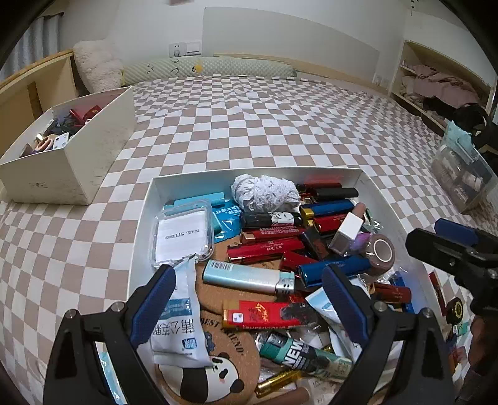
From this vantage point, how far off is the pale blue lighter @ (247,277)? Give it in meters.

That's 0.157m.

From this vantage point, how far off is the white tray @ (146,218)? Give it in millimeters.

It's roughly 189mm from the lens.

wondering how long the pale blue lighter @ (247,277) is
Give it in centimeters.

Best guess, 8.0cm.

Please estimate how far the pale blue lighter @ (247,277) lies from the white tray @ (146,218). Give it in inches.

It comes to 4.9in.

